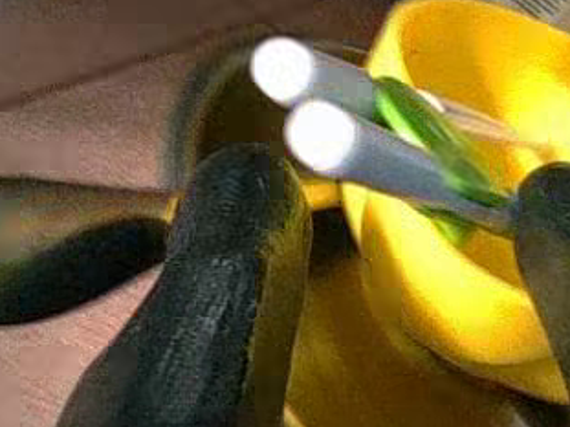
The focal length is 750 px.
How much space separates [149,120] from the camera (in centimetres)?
17.8

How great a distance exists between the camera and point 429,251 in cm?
14.7

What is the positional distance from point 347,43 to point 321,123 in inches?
7.12

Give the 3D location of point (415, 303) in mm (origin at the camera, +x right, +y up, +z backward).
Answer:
(28, -19, -158)

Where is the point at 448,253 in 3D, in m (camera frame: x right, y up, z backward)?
(0.032, -0.008, -0.142)

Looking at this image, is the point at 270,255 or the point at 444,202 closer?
the point at 270,255

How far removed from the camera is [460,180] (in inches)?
4.32

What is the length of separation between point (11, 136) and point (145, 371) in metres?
0.102

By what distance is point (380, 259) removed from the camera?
162 millimetres

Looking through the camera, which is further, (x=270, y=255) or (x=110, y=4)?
(x=110, y=4)

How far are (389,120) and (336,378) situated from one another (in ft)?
0.188

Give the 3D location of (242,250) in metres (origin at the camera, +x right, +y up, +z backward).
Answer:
(-0.004, -0.004, -0.075)

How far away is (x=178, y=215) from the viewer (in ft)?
0.303

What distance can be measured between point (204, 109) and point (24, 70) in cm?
4.6

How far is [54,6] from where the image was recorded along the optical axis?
0.191m

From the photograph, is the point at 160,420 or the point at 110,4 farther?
the point at 110,4

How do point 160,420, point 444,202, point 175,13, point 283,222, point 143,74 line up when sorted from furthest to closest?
1. point 175,13
2. point 143,74
3. point 444,202
4. point 283,222
5. point 160,420

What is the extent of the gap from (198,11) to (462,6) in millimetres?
80

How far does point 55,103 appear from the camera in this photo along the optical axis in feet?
0.545

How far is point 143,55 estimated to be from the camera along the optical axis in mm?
195

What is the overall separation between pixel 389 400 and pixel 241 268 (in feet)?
0.294

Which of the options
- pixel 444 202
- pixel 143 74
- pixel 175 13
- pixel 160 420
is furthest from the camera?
pixel 175 13

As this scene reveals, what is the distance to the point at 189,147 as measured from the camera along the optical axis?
143 mm
